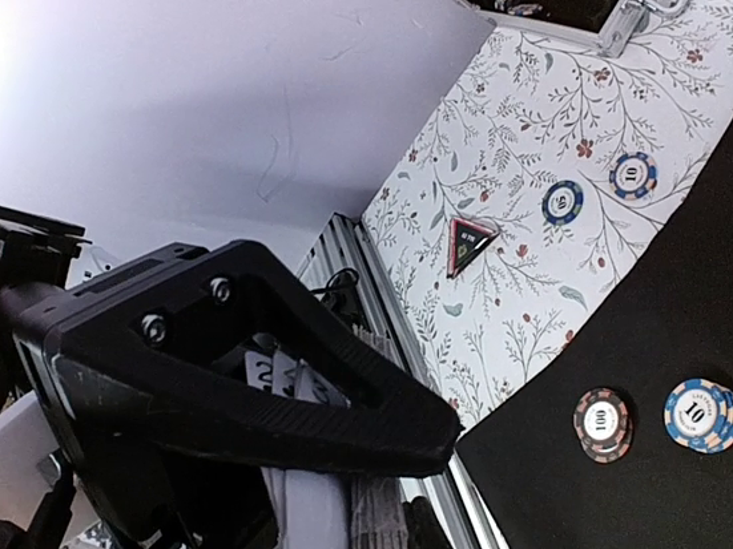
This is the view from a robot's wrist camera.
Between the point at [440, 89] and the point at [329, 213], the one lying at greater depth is the point at [329, 213].
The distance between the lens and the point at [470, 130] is forty-seven centimetres.
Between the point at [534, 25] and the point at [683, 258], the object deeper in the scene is the point at [534, 25].
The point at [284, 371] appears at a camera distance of ten centimetres.
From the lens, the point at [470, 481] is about thirty-five centimetres away.
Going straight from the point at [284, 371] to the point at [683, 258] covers twenty-seven centimetres.
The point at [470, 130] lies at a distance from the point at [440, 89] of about fifteen centimetres.
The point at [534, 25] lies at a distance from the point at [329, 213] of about forty-one centimetres.
